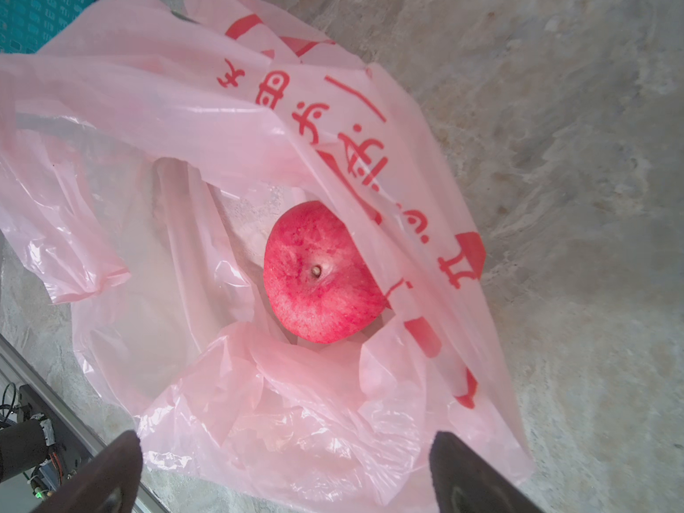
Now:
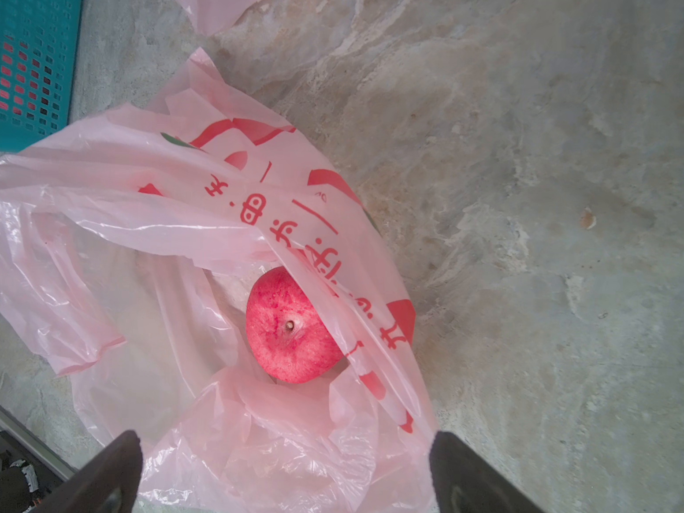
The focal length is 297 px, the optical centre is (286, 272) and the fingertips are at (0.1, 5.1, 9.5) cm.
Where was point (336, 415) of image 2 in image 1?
[368, 385]
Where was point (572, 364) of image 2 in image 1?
out of view
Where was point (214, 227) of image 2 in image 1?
[220, 110]
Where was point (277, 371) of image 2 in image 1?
[298, 324]
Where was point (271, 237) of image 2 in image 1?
[293, 128]
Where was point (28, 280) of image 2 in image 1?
[16, 176]
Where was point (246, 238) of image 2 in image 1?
[261, 133]
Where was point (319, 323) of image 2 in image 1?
[353, 263]
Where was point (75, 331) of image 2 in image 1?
[71, 246]
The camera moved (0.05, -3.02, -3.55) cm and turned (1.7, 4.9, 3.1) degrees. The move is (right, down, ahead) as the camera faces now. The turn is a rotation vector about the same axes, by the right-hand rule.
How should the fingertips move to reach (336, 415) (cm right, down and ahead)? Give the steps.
Same point in image 1: (368, 385)
Lens distortion: small, but non-square pixels can throw off triangulation
Depth ≈ 19.0 cm
Right of the camera ≈ 3.2 cm
Down from the camera ≈ 8.5 cm
From the fingertips = (right, down, depth) - fingertips = (3.2, 8.5, 19.0) - (0.1, 5.1, 9.5) = (3.1, 3.4, 9.5) cm
Between the fingers? no
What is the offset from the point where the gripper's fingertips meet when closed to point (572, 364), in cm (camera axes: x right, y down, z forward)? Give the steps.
Same point in image 1: out of view, so can't triangulate
Depth ≈ 18.5 cm
Right of the camera ≈ 18.0 cm
Down from the camera ≈ 5.3 cm
From the fingertips = (right, down, depth) - fingertips = (18.0, 5.3, 18.5) - (0.1, 5.1, 9.5) = (17.9, 0.2, 9.0) cm
Between the fingers? no
